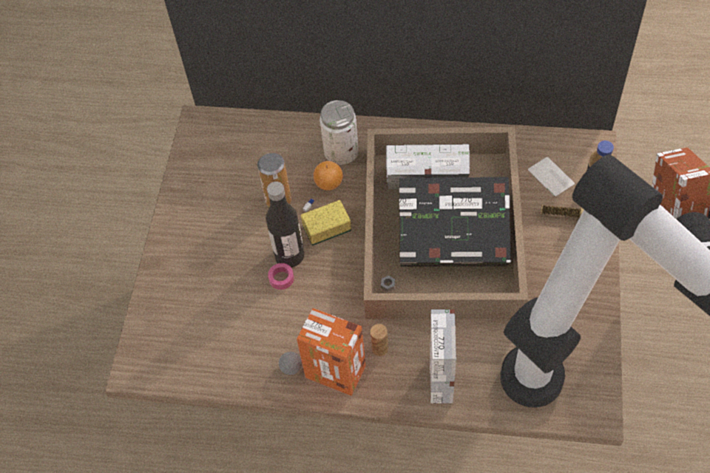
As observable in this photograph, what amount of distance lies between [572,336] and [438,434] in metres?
1.022

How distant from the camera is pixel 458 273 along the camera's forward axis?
192.6 centimetres

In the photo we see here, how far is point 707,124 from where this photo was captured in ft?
9.969

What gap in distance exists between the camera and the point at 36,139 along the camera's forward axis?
10.334 ft

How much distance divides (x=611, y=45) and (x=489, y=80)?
0.268m

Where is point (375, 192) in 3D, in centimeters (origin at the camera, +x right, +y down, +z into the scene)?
(4.2, -9.1, 203.8)

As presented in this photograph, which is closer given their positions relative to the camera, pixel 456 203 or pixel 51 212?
pixel 456 203

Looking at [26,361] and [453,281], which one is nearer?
[453,281]

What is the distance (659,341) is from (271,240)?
50.14 inches

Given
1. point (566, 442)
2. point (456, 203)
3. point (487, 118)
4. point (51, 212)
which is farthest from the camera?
point (51, 212)

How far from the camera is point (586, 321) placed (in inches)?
73.22

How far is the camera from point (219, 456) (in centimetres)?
255.6

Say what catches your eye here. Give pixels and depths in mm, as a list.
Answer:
- box [426, 162]: 1944 mm

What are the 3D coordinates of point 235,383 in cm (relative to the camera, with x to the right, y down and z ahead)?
(-22.1, 27.3, 183.0)

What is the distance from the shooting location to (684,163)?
169.7cm

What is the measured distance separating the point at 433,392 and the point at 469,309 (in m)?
0.186

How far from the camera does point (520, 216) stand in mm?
1903

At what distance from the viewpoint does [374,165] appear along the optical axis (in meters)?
2.025
